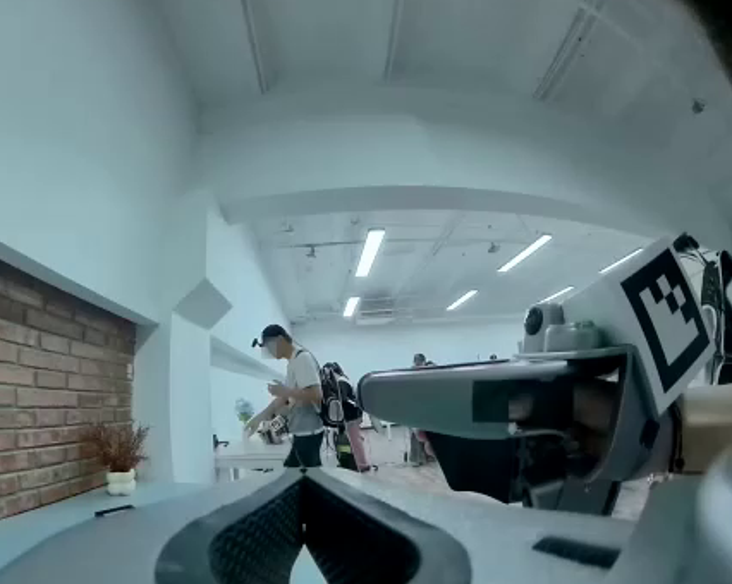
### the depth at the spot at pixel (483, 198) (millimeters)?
1682mm.

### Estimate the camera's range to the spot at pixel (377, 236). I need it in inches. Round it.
125in.

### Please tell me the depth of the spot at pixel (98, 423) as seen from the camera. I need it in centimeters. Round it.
53cm.

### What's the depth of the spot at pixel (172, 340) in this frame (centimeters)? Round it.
90cm.

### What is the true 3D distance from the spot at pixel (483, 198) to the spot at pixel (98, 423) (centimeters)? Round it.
230cm.

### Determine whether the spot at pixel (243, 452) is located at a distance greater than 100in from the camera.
No.

